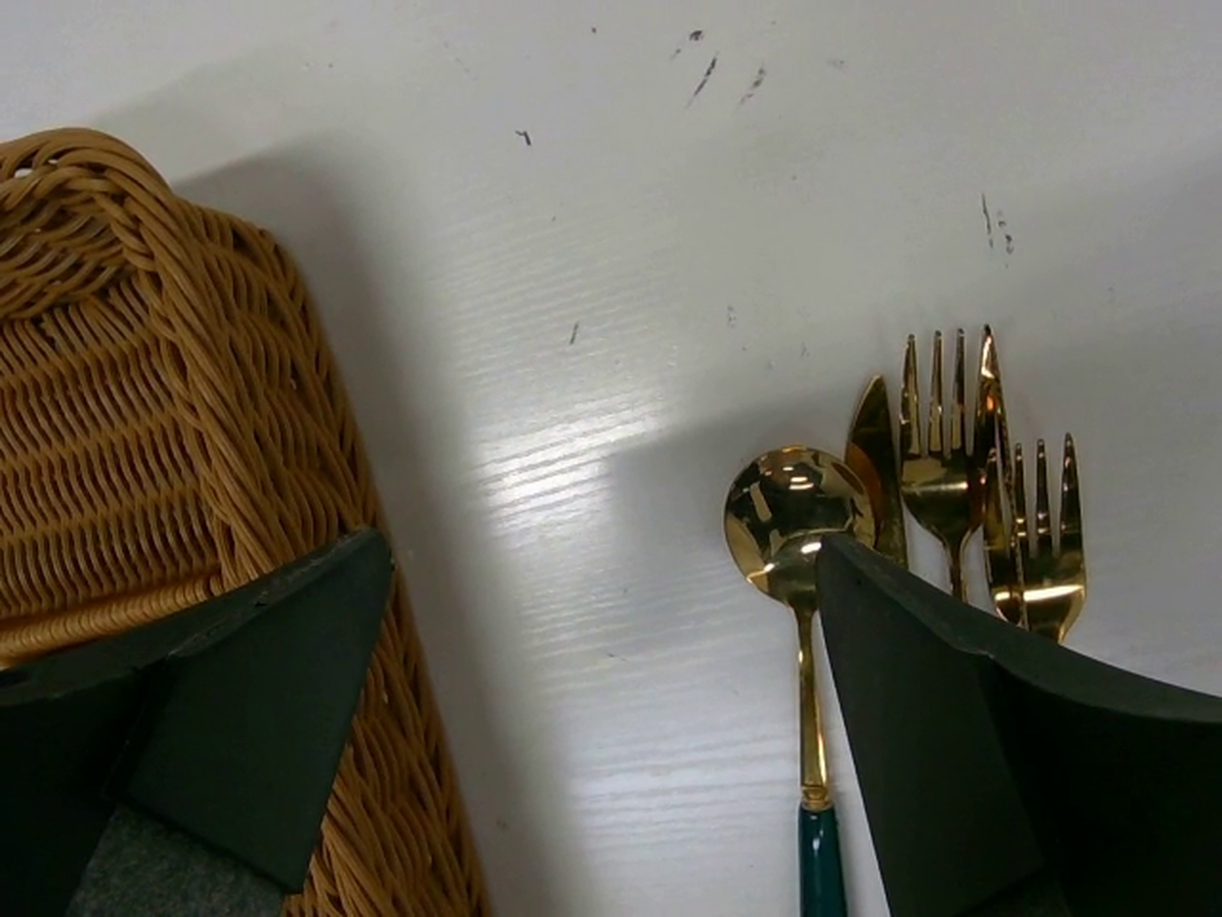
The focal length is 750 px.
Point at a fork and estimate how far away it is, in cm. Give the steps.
Location: (940, 486)
Endpoints: (901, 471), (971, 463)
Apparent size = √((971 − 901)² + (471 − 463)²) = 70 px
Actual size ≈ 1.7 cm
Depth = focal length × actual size / apparent size = 750 × 1.7 / 70 = 18.2 cm
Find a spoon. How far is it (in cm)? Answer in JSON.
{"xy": [795, 495], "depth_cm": 18.3}
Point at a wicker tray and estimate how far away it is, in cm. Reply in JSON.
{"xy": [111, 304], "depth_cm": 25.5}
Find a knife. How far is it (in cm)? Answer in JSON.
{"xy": [871, 457], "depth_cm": 20.1}
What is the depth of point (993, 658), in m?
0.083
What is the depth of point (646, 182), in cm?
21.3
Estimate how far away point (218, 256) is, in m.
0.205
